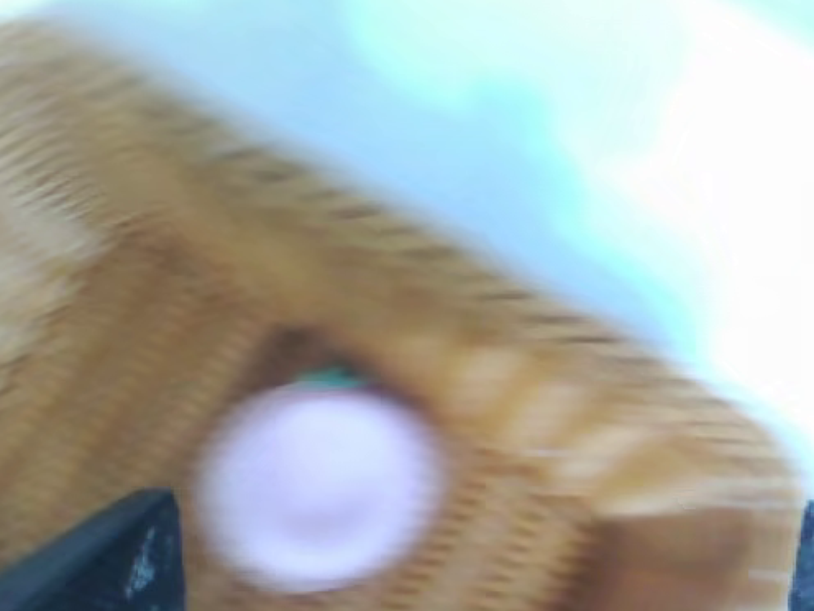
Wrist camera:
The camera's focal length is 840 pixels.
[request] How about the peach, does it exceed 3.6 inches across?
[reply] No.
